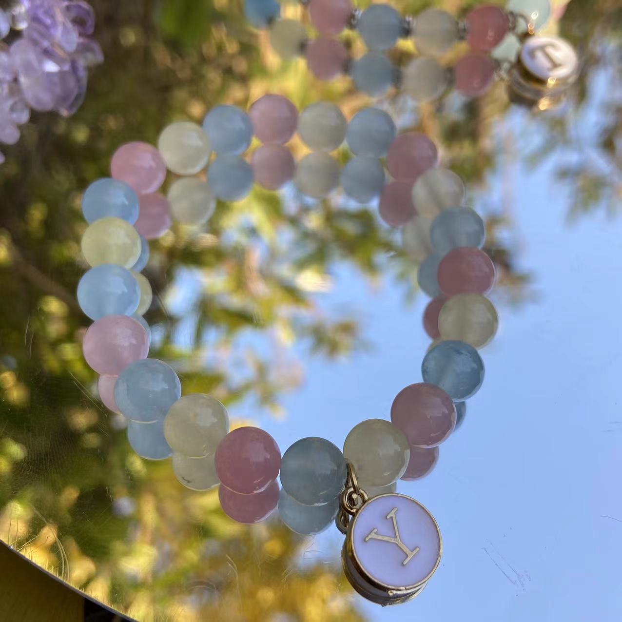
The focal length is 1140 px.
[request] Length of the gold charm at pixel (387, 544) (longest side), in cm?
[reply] 1.7 cm
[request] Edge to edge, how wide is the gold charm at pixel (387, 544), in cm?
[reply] 1.2 cm
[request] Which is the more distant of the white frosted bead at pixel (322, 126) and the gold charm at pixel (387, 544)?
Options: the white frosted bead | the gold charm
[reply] the white frosted bead
